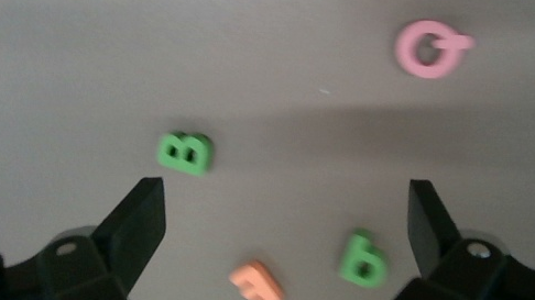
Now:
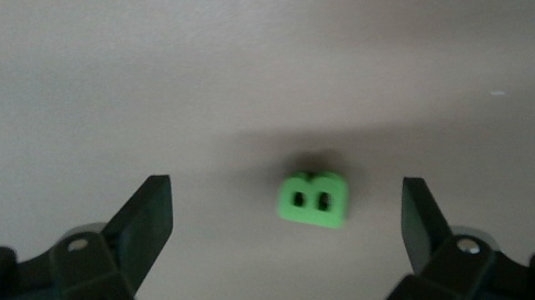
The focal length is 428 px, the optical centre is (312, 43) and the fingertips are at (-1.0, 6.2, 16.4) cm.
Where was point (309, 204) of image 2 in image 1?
[180, 156]
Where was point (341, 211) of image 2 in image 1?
[203, 165]
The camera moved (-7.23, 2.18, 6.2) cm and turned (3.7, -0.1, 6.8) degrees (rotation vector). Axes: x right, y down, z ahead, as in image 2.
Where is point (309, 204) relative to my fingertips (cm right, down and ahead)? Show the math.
Match in image 1: (180, 156)
Lens distortion: small
With the camera's turn undone = (180, 156) rotated by (-3.7, 0.1, -6.8) degrees = (194, 201)
Shift in x = 194 - 309 = -115 px
Pixels from centre = 194 - 312 = -118 px
Depth = (focal length * move right - pixels from centre * move ahead) / shift = (428 * (-7.23) - (-118) * 6.2) / (-115) = (-3094.44 - (-731.6)) / (-115) = -2362.84 / (-115) = 20.5 cm
Right of the camera = (x - centre x) * depth / focal length = (309 - 312) * 20.5 / 428 = -0.1 cm
Down from the camera = (y - centre y) * depth / focal length = (204 - 43) * 20.5 / 428 = 7.7 cm
From the fingertips = (right, down, depth) - fingertips = (-0.1, 7.7, 20.5) - (-1.0, 6.2, 16.4) = (0.9, 1.5, 4.1) cm
Between the fingers? no
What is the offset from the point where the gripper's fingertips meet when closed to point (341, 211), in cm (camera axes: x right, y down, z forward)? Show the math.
Match in image 1: (203, 165)
Lens distortion: small
With the camera's turn undone = (203, 165) rotated by (-3.7, 0.1, -6.8) degrees = (219, 208)
Shift in x = 219 - 341 = -122 px
Pixels from centre = 219 - 312 = -93 px
Depth = (focal length * move right - pixels from centre * move ahead) / shift = (428 * (-7.23) - (-93) * 6.2) / (-122) = (-3094.44 - (-576.6)) / (-122) = -2517.84 / (-122) = 20.6 cm
Right of the camera = (x - centre x) * depth / focal length = (341 - 312) * 20.6 / 428 = 1.4 cm
Down from the camera = (y - centre y) * depth / focal length = (211 - 43) * 20.6 / 428 = 8.1 cm
From the fingertips = (right, down, depth) - fingertips = (1.4, 8.1, 20.6) - (-1.0, 6.2, 16.4) = (2.4, 1.9, 4.2) cm
Between the fingers? no
